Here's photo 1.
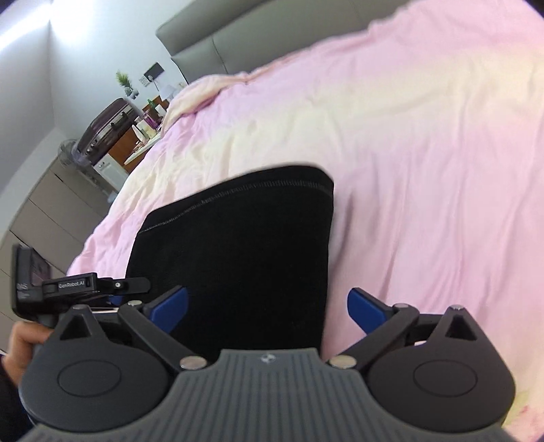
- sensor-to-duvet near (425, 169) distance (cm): 24.0
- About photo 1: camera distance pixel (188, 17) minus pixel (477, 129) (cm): 62.8
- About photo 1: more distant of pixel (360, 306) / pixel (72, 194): pixel (72, 194)
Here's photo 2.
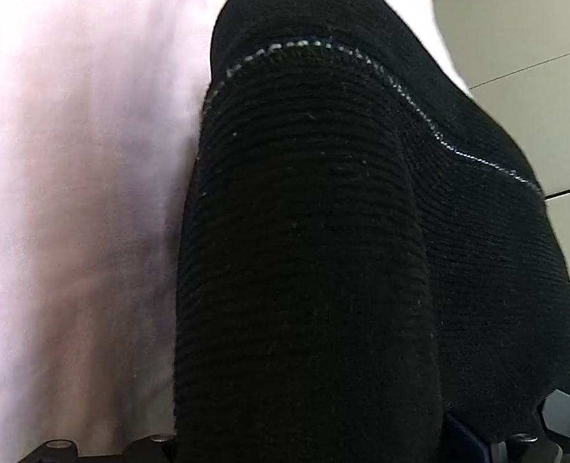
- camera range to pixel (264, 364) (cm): 7.2
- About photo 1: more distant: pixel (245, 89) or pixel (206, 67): pixel (206, 67)
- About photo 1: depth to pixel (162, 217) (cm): 31.0
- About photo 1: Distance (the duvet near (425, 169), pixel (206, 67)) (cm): 113.0
